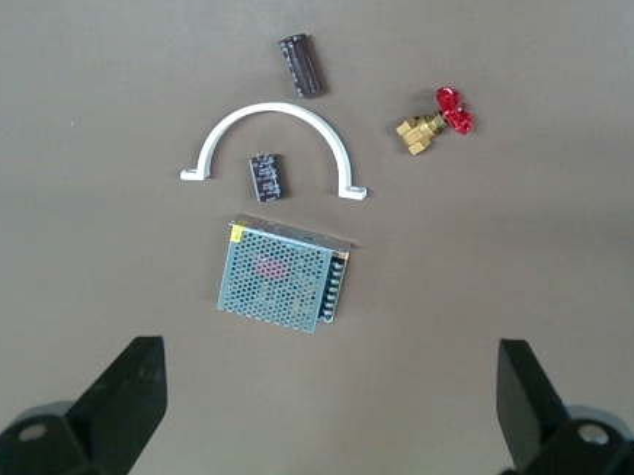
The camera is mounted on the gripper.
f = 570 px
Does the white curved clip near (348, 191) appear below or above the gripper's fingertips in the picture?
above
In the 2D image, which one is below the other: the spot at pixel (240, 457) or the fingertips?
the spot at pixel (240, 457)
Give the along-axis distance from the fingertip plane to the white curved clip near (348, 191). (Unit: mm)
429 millimetres
